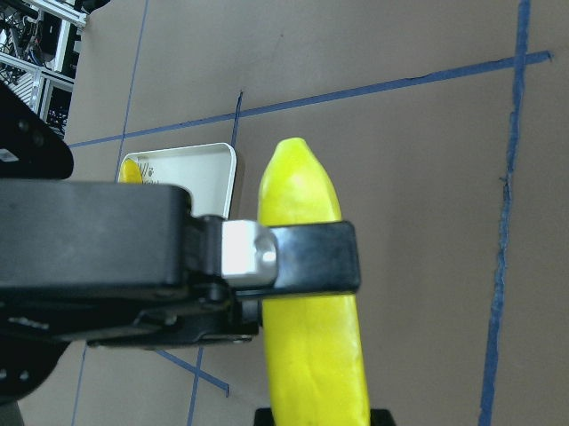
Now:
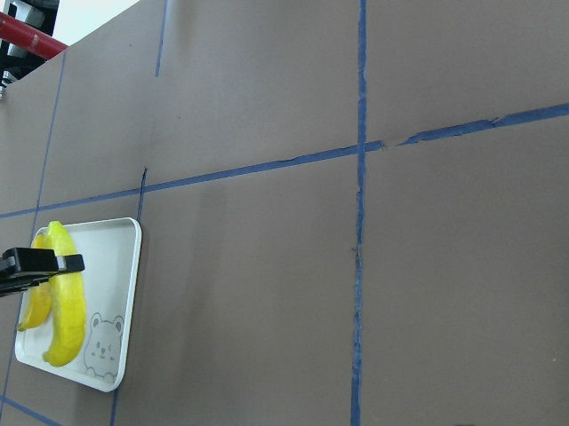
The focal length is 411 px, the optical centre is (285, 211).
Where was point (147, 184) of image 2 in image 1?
[242, 108]
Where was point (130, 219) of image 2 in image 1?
[225, 145]
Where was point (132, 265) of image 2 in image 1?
[225, 192]
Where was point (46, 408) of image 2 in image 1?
hidden
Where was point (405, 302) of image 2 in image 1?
out of view
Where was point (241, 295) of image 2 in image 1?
hidden
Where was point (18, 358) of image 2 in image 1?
hidden
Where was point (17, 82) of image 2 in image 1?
[101, 10]
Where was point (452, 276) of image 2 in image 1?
out of view
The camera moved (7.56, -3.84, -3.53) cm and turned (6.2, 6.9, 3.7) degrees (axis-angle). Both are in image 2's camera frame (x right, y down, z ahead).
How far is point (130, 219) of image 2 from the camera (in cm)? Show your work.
Same point in image 1: (225, 145)
Lens distortion: small
With the camera's turn undone = (225, 145) rotated by (-6.2, -6.9, -3.7) degrees = (171, 195)
Shift in x = 171 − 130 = 41 px
Pixels from centre = 171 − 285 = -114 px
Depth = (focal length × move right − pixels from centre × move ahead) ÷ shift = (411 × 7.56 − (-114) × (-3.53)) ÷ 41 = (3107.16 − 402.42) ÷ 41 = 2704.74 ÷ 41 = 66.0 cm
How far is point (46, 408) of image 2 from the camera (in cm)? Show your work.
Same point in image 1: hidden, so can't triangulate
Depth ≈ 72.6 cm
